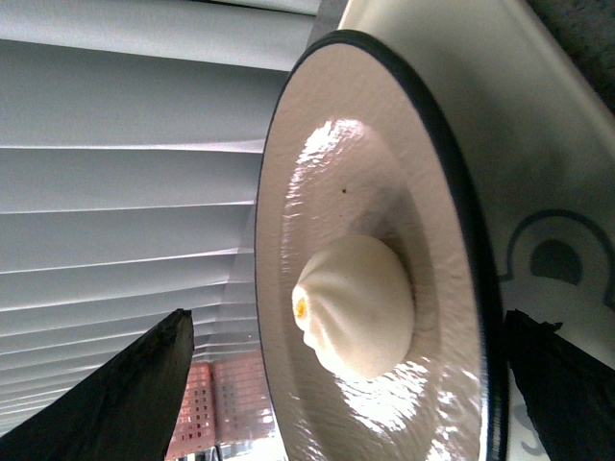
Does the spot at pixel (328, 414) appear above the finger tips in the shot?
no

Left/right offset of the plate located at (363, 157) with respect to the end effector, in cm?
1.5 centimeters to the right

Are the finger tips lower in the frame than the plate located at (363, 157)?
yes

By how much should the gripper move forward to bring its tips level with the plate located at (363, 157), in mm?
77 millimeters

